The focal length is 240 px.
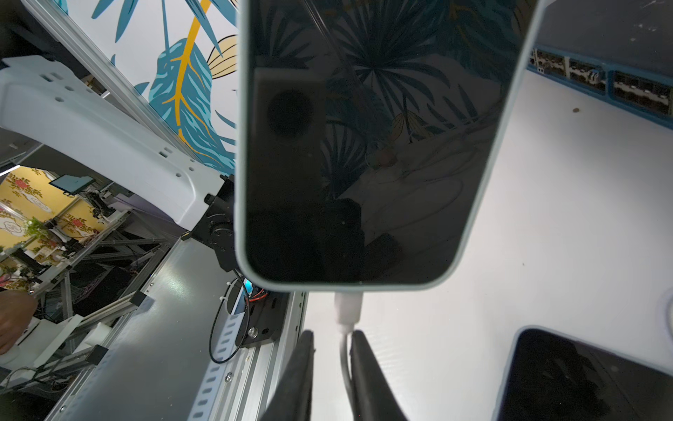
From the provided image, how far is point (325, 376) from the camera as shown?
0.224 meters

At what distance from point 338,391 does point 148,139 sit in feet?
0.918

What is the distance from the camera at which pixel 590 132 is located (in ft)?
0.809

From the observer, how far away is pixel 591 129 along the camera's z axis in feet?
0.814

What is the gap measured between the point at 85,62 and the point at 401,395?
30.41 inches

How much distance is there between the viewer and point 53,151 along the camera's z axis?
0.205 metres

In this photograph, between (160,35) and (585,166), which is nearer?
(585,166)

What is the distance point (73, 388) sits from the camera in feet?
1.598

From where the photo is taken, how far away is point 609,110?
0.826 feet

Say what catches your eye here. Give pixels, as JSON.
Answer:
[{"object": "phone", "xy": [367, 146]}]

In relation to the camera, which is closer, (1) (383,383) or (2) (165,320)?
(1) (383,383)

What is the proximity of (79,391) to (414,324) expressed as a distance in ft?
2.196

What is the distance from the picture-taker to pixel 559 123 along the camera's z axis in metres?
0.276

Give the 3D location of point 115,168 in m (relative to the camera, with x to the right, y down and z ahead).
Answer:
(-0.192, -0.032, 0.210)

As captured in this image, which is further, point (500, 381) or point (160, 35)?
point (160, 35)

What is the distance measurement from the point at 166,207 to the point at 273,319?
0.173 metres

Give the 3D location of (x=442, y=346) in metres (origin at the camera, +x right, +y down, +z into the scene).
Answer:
(0.089, 0.103, 0.188)

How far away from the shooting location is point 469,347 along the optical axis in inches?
7.04
